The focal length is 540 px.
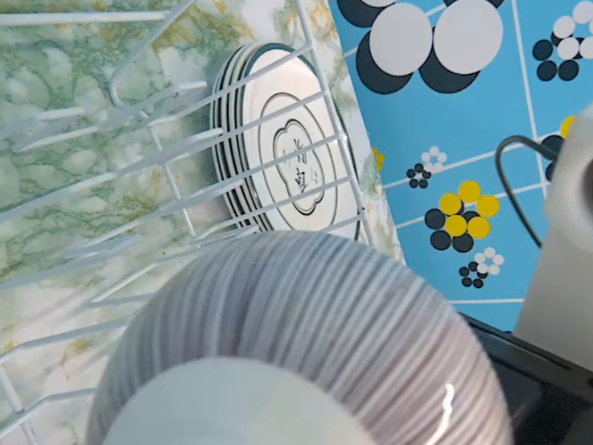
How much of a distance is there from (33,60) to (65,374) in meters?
0.16

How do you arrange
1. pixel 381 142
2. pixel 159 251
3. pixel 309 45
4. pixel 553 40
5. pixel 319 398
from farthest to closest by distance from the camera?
pixel 381 142 > pixel 553 40 > pixel 309 45 > pixel 159 251 > pixel 319 398

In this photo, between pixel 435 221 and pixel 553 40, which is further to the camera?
pixel 435 221

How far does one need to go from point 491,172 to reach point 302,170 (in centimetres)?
32.8

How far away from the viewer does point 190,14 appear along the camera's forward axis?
0.42 metres

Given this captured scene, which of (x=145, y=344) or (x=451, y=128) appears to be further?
(x=451, y=128)

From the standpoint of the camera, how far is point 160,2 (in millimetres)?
398

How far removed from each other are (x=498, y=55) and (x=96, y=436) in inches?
25.63

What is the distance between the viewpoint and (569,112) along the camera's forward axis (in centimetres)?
63.6

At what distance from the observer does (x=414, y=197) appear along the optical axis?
0.74 metres

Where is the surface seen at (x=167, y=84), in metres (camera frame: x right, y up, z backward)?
(-0.090, 0.089, -0.386)

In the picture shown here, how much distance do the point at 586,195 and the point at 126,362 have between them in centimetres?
11.3

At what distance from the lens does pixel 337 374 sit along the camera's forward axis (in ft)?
0.30

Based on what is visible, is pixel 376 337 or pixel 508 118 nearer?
pixel 376 337

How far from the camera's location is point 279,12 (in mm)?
551

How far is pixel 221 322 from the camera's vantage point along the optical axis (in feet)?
0.32

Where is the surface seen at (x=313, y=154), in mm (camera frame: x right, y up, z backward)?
(15, 54, -489)

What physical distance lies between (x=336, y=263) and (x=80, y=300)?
22.3cm

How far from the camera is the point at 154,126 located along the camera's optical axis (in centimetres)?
36.4

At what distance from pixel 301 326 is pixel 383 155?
0.66 meters

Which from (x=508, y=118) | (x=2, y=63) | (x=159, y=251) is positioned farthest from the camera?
(x=508, y=118)

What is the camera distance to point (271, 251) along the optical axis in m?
0.11

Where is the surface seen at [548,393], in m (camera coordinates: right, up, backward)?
(0.066, -0.043, -0.142)
